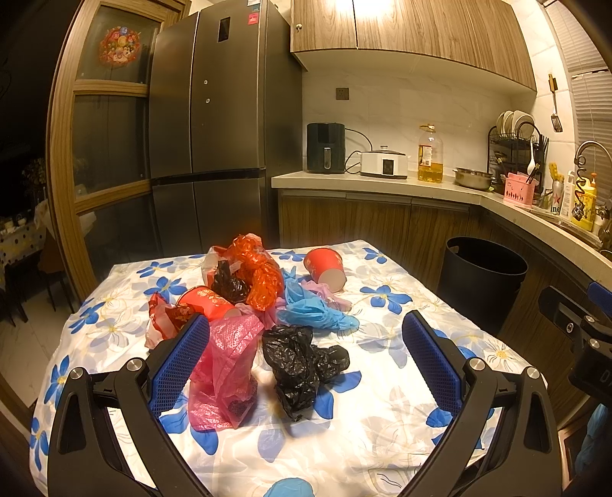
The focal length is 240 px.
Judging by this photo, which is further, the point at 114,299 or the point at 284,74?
the point at 284,74

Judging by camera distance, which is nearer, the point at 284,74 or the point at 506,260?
the point at 506,260

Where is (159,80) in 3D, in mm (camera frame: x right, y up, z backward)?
(-783, 921, -848)

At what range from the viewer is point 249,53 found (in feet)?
2.380

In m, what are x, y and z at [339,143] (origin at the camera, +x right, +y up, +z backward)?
(0.201, 0.615, -1.250)

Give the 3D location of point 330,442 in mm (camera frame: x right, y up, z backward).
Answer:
(26, -192, -178)

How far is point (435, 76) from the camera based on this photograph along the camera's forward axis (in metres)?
1.048

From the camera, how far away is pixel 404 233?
1004 millimetres

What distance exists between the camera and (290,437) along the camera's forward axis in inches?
7.10

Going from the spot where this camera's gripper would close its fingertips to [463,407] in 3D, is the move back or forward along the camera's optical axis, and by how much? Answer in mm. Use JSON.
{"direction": "back", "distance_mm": 84}

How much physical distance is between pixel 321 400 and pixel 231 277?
219 mm

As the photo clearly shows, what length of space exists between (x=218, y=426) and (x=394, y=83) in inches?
68.72

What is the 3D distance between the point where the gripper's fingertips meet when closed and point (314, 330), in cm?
22.3

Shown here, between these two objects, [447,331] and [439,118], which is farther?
[439,118]

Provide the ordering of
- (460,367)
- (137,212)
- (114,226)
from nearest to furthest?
(460,367) < (114,226) < (137,212)

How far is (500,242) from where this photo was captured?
68.0cm

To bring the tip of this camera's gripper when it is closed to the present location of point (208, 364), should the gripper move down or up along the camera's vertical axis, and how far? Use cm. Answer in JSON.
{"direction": "down", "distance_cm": 7.0}

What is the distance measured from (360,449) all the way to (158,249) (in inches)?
59.65

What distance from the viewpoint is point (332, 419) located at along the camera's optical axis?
0.671 ft

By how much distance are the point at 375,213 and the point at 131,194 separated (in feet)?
4.168

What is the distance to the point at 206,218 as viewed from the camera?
1.073 m

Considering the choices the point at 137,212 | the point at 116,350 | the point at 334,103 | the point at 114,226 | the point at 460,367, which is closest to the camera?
the point at 460,367

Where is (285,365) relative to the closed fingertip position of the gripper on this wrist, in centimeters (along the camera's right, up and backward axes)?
(-1.7, -7.3, -7.2)

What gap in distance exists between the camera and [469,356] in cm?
25.9

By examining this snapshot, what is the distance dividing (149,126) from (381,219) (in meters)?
1.319

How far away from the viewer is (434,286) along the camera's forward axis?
105.7 centimetres

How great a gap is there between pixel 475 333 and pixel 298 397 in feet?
1.035
